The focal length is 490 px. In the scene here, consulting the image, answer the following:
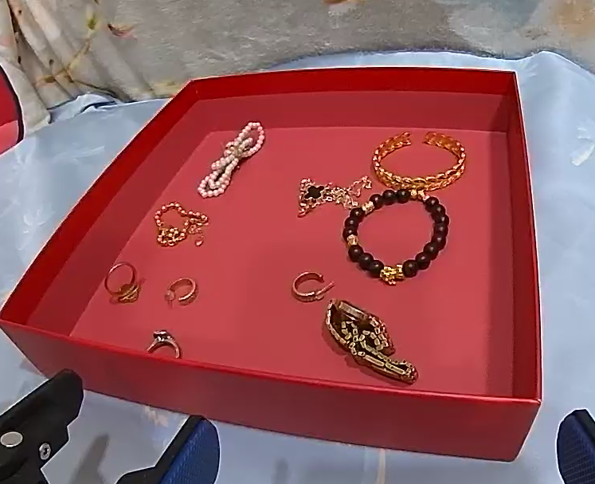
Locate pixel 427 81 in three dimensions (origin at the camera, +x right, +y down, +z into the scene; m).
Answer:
(0.084, -0.110, 0.314)

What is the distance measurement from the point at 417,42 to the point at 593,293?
0.940 ft

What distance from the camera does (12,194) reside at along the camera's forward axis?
0.415 metres

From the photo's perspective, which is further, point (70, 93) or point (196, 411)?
point (70, 93)

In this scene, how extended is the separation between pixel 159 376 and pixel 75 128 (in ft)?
1.235

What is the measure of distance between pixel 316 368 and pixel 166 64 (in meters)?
0.413

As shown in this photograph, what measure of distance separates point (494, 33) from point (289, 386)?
0.354 meters

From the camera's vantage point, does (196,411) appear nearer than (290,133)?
Yes

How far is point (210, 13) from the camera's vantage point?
448 mm

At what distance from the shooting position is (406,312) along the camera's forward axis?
0.737 ft

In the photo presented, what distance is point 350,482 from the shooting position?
0.170 meters

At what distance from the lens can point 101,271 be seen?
0.939 ft

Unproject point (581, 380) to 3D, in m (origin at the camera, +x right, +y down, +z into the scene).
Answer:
(0.121, 0.059, 0.180)

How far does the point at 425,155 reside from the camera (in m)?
0.313

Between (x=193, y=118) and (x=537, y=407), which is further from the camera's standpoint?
(x=193, y=118)

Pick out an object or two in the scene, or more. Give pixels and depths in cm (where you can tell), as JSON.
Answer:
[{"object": "shallow red box", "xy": [259, 395], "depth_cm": 17.0}, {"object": "black bead bracelet", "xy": [398, 235]}, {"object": "gold cuff", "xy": [420, 163], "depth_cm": 30.8}, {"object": "gold watch", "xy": [370, 343], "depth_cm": 20.6}, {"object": "pearl bracelet", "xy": [231, 169]}]

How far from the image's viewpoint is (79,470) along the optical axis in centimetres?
19.0

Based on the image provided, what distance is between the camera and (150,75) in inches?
20.52
